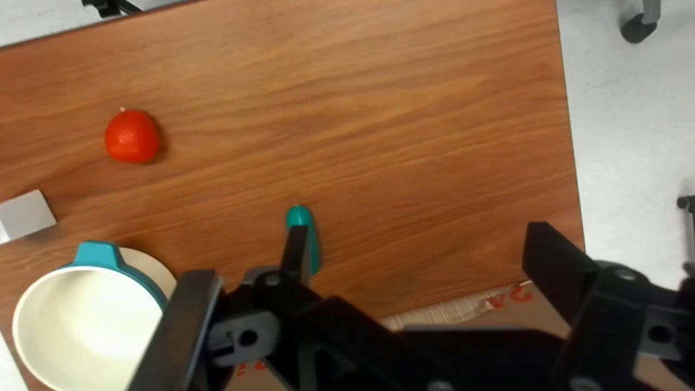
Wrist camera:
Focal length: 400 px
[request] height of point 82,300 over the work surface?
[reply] It's 1.6 centimetres up.
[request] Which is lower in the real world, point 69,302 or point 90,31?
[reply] It's point 90,31.
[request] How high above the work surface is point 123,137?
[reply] Its height is 2.7 centimetres.
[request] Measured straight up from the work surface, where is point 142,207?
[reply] It's 0.0 centimetres up.
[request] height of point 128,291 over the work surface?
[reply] It's 1.7 centimetres up.
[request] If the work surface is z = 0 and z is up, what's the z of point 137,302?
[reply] Its height is 1.6 centimetres.
